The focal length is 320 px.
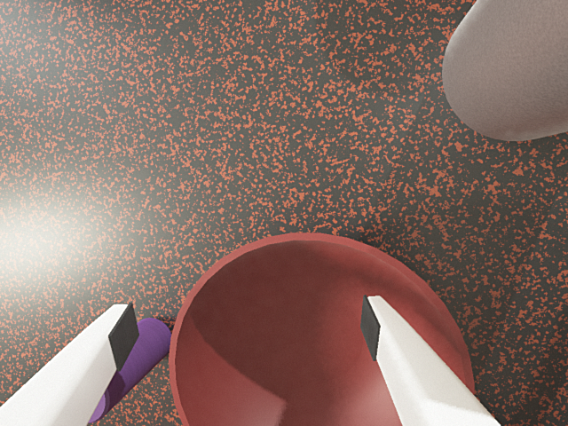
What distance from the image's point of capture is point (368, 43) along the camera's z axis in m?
0.157

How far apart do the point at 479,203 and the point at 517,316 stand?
5.9 centimetres

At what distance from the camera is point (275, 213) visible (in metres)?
0.173

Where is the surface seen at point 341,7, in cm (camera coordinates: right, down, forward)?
(2.8, -10.2, 15.8)

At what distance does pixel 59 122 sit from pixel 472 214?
0.237 meters

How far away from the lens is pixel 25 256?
8.08 inches

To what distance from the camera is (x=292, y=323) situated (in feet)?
0.568

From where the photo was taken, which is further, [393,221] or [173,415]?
[173,415]

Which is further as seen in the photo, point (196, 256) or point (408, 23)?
point (196, 256)

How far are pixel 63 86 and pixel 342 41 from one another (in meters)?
0.163

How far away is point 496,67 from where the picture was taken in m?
0.106

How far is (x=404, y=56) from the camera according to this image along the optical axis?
155 mm

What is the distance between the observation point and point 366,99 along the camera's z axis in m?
0.160

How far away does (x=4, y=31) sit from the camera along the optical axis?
0.193 meters

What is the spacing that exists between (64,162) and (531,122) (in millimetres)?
237

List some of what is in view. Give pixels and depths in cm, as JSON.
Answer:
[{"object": "bowl", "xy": [298, 335], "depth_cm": 17.3}]

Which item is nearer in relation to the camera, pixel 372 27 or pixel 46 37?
pixel 372 27

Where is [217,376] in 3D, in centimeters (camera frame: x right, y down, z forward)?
(-3.4, 8.4, 16.4)
